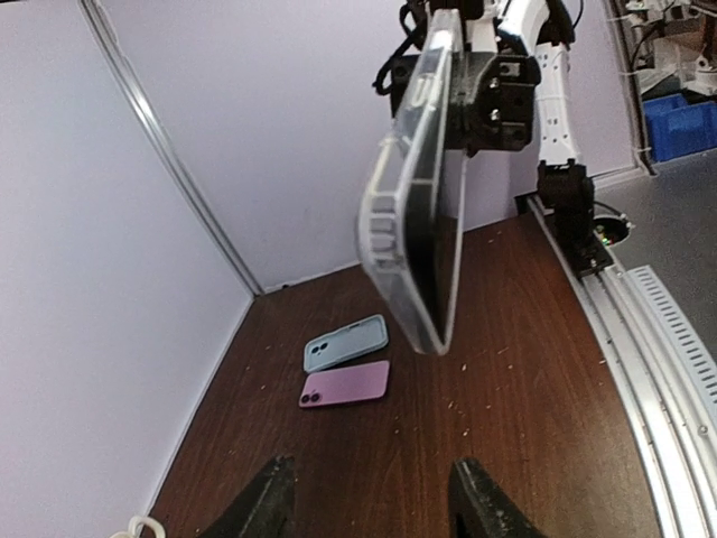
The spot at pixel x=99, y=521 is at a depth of 412 mm.
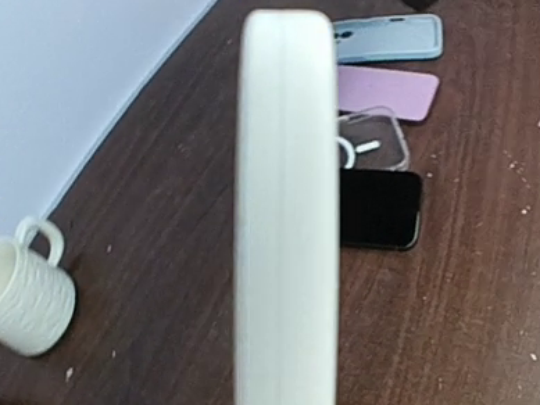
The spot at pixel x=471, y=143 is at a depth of 399 mm.
